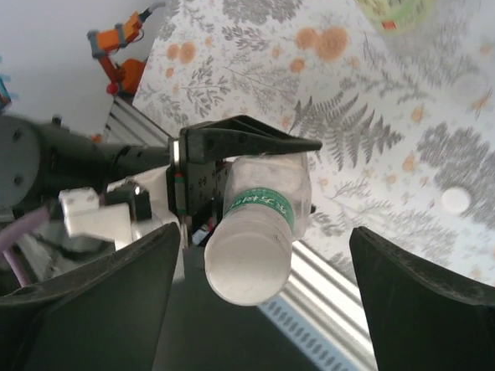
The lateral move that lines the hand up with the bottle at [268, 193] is 0.2 centimetres to the right.
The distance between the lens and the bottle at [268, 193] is 19.6 centimetres.
